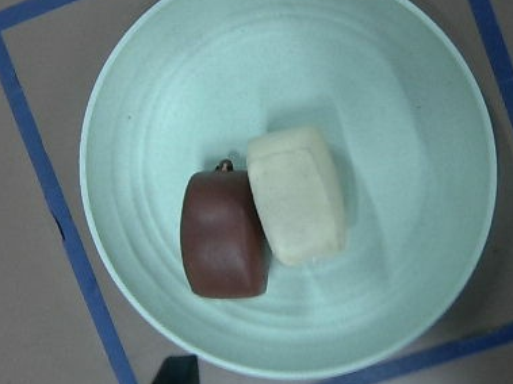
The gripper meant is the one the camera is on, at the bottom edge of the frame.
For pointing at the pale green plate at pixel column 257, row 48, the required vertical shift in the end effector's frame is up.
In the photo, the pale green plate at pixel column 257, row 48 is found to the left of the gripper.
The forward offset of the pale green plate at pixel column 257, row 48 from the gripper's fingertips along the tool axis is 16 cm.
